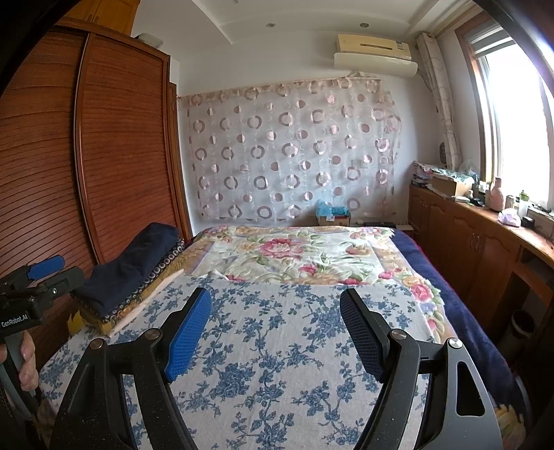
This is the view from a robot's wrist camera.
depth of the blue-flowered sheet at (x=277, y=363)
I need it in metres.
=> Close to 0.27m.
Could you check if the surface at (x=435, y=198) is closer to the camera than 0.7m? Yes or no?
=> no
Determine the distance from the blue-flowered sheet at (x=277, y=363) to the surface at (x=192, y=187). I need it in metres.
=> Best guess: 2.26m.
